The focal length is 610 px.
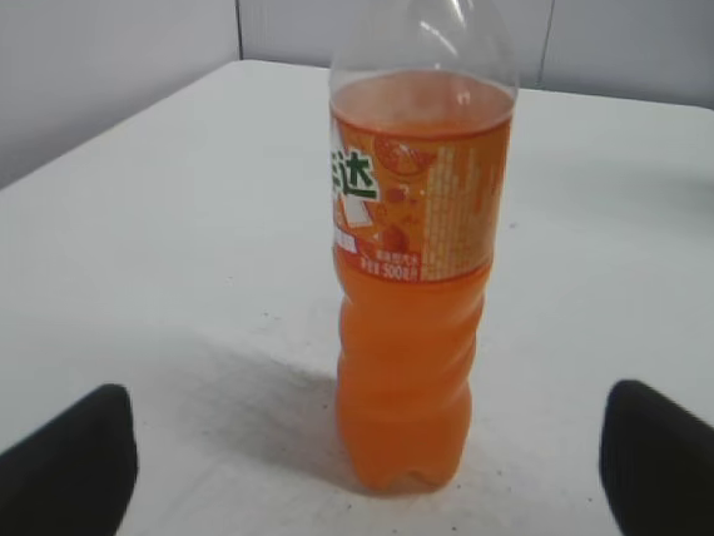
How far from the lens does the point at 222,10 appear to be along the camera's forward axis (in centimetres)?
74.8

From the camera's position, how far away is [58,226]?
0.413 m

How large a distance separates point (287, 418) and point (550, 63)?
557mm

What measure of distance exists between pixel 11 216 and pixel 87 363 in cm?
18.2

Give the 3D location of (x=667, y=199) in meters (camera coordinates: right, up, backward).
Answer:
(0.236, 0.052, -0.471)

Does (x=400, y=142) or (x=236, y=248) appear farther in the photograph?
(x=236, y=248)

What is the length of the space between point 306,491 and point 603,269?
242 mm

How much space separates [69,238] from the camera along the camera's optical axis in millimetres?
400

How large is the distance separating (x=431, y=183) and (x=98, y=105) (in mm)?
511

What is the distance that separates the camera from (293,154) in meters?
0.525

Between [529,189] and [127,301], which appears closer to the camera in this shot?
[127,301]

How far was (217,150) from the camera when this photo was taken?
1.731 feet

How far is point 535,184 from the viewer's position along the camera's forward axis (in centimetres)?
48.8

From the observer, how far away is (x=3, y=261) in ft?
1.231

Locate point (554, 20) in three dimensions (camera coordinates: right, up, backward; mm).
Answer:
(210, 264, -654)

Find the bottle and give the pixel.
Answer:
[410, 279]

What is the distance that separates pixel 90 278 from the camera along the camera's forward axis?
0.362m
